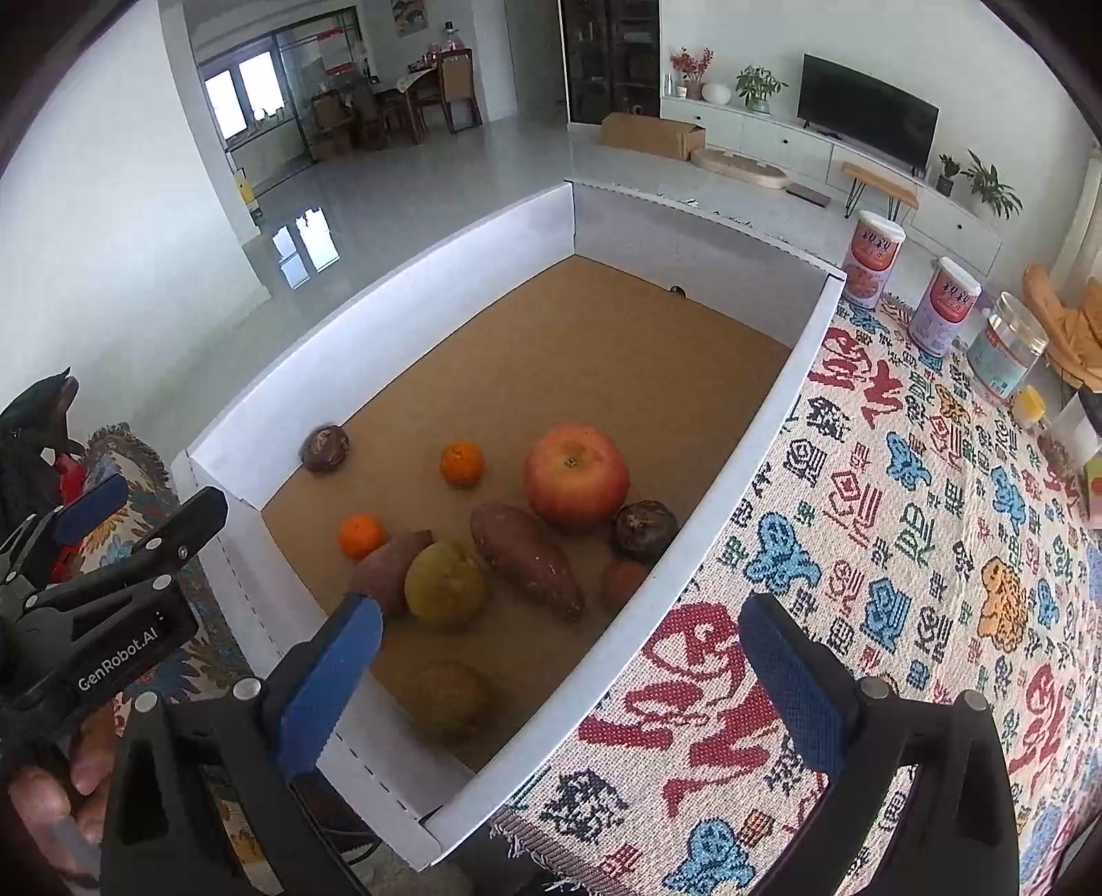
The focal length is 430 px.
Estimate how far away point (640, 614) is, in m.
0.16
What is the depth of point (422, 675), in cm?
20.3
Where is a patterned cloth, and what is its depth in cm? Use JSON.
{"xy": [916, 530], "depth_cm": 25.8}
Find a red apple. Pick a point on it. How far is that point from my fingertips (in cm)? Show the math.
Where the fingertips would meet: pixel (560, 591), depth ≈ 12.9 cm
Red apple: pixel (576, 474), depth ≈ 24.6 cm
Forward = object depth - fingertip depth = 24.6 - 12.9 = 11.7 cm
Right of the fingertips ≈ 1.0 cm
Down from the fingertips ≈ -3.7 cm
Distance = √(forward² + right² + down²) = √(11.7² + 1.0² + (-3.7)²) = 12.3 cm
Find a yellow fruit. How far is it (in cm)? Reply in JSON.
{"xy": [445, 589], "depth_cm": 22.5}
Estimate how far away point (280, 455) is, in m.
0.30
